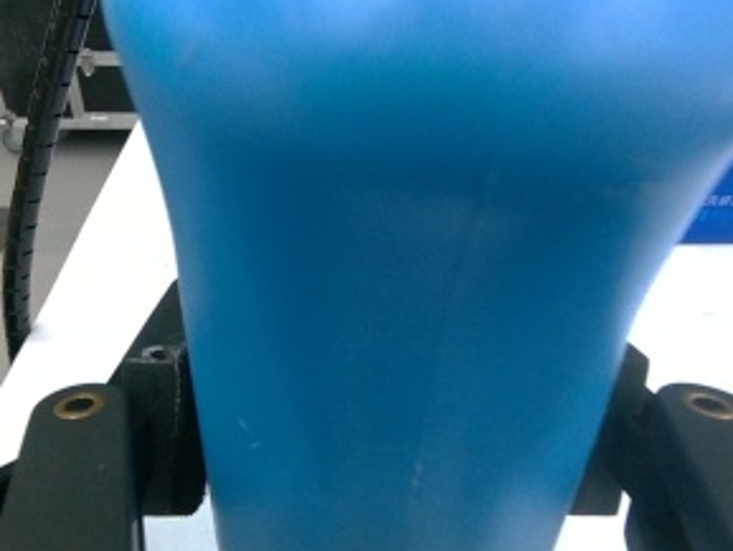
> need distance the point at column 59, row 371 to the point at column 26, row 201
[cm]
Around 6.9 cm.
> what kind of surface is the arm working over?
A white tabletop
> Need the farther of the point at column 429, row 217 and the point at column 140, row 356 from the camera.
The point at column 140, row 356.
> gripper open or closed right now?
The jaws are apart, with a blue object between them.
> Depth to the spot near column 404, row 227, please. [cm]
Around 4.4 cm.
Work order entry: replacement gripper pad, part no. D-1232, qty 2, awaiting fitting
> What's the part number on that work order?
The part number is D-1232.
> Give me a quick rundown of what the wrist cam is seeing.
A smooth blue object fills most of the view, with black gripper fingers on both sides of it. Behind it is a white surface, with a black ribbed cable or tube at the left and part of a darker blue item at the right edge. A dark case or cart with metal trim and a caster is in the top left background.
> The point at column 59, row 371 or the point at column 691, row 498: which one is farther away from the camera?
The point at column 59, row 371.
